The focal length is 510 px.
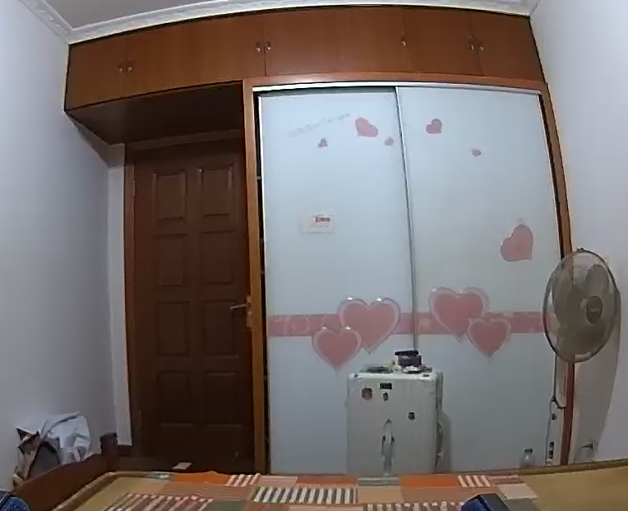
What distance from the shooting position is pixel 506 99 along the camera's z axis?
8.010ft

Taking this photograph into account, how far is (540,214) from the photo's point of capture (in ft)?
7.702

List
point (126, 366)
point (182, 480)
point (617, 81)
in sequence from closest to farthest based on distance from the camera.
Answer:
point (182, 480) < point (617, 81) < point (126, 366)

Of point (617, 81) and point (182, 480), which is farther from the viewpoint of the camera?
point (617, 81)

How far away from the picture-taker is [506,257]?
232.5cm

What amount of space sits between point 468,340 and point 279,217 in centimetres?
105.3

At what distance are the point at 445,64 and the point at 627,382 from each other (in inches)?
67.51

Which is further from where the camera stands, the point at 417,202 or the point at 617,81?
the point at 417,202

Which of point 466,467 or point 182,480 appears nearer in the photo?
point 182,480

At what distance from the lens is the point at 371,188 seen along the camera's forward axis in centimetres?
241.6

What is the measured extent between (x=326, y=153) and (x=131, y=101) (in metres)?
1.089

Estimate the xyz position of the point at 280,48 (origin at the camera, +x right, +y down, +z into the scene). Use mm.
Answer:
(-139, -1081, 2498)

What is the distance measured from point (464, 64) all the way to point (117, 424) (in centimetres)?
291.5

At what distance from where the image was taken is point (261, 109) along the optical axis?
8.218ft

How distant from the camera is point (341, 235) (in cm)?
239.7

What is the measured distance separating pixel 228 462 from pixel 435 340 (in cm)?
144.5

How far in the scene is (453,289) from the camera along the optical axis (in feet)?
7.609

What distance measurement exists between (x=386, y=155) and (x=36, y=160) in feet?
5.567

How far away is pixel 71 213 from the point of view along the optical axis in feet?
8.470

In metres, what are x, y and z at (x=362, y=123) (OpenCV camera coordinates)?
(0.250, -0.654, 2.462)

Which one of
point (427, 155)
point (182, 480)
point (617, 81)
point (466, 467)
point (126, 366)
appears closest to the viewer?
point (182, 480)

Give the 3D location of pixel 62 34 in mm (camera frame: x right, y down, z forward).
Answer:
(-1350, -1343, 2476)

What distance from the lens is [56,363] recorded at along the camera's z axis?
88.77 inches
